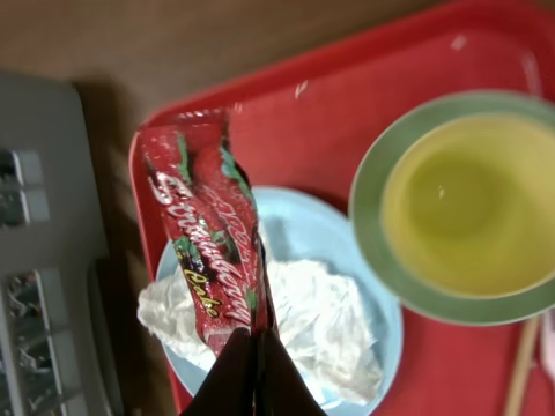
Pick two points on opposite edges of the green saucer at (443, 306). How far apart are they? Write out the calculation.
True size ≈ 11.8 cm
Edge pixels: (433, 100), (539, 312)
Size in pixels = √((539 - 433)² + (312 - 100)²) = 237 px
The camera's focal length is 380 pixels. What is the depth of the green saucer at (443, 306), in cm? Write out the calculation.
Distance = focal length · true size / size in pixels = 380 · 11.8 / 237 = 18.9 cm
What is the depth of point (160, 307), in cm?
28.4
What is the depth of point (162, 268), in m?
0.296
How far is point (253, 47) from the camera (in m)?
0.282
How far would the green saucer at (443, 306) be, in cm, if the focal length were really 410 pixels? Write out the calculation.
Distance = focal length · true size / size in pixels = 410 · 11.8 / 237 = 20.4 cm
